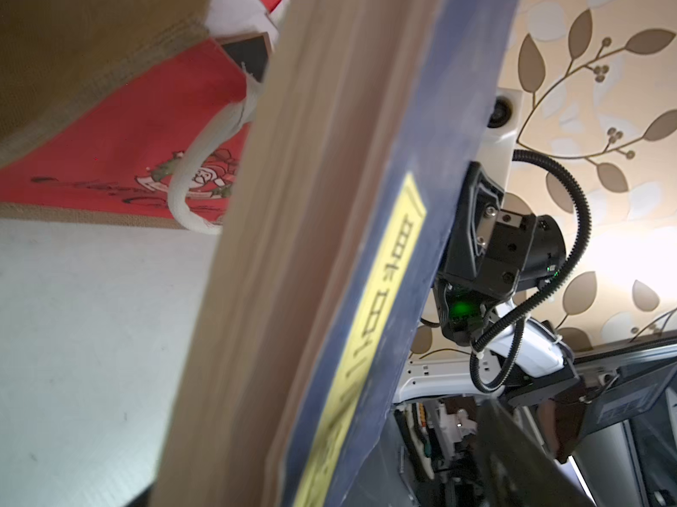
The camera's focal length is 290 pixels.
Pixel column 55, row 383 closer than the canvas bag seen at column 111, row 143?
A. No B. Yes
A
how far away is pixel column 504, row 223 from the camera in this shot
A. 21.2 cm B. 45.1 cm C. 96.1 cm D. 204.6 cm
A
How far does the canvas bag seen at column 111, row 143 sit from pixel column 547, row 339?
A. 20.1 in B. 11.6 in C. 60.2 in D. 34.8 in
A
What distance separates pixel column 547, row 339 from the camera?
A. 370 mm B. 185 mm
A
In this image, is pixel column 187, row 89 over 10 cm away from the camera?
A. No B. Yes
B
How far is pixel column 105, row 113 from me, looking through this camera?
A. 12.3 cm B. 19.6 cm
B
